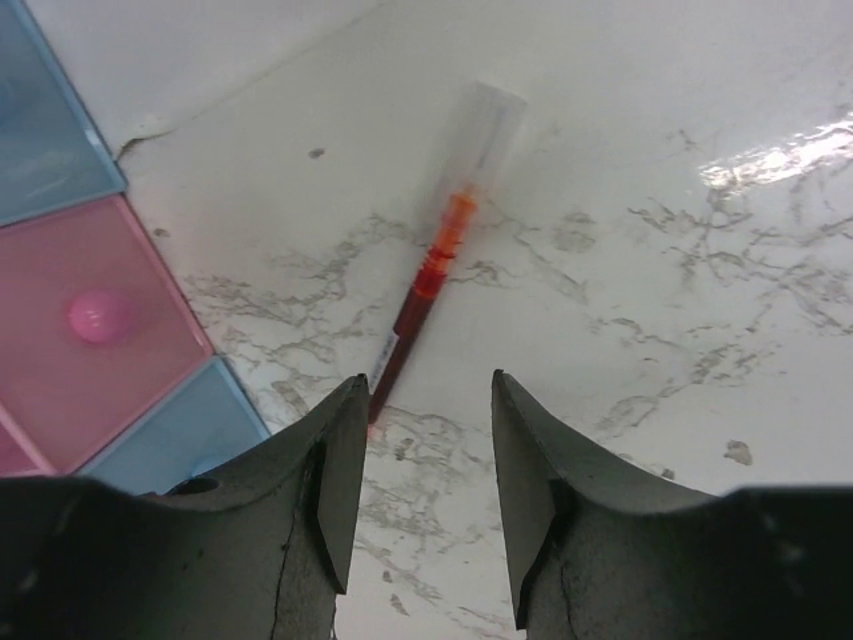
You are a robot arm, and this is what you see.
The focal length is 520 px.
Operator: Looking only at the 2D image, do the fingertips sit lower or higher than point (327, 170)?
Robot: Lower.
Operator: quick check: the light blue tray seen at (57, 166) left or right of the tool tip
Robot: Left.
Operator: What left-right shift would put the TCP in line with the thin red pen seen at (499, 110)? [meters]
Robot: 0.020 meters right.
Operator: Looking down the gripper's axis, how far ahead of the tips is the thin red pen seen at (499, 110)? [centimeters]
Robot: 5.8 centimeters.
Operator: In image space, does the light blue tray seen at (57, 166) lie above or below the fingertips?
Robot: Above.
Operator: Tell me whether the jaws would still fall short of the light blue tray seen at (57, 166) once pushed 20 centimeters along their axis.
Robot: No.
